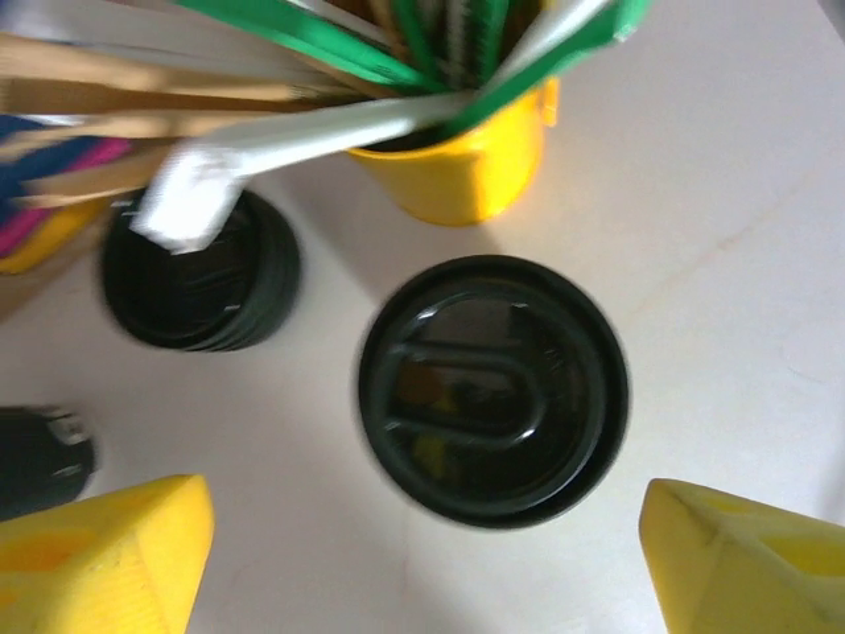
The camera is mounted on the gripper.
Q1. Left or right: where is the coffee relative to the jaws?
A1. Right.

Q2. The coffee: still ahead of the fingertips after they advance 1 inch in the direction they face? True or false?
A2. True.

